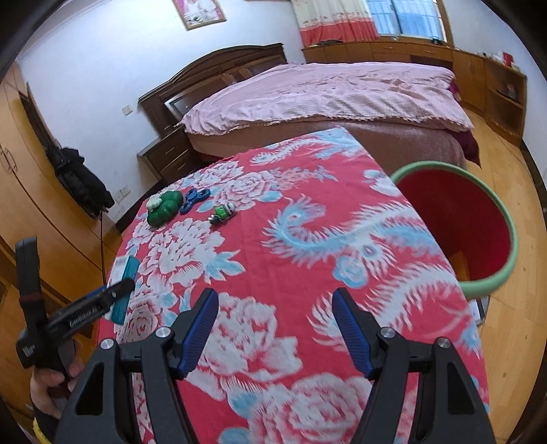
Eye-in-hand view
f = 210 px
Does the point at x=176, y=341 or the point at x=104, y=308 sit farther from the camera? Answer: The point at x=104, y=308.
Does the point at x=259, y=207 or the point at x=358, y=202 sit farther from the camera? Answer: The point at x=259, y=207.
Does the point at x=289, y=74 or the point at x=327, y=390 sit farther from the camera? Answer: The point at x=289, y=74.
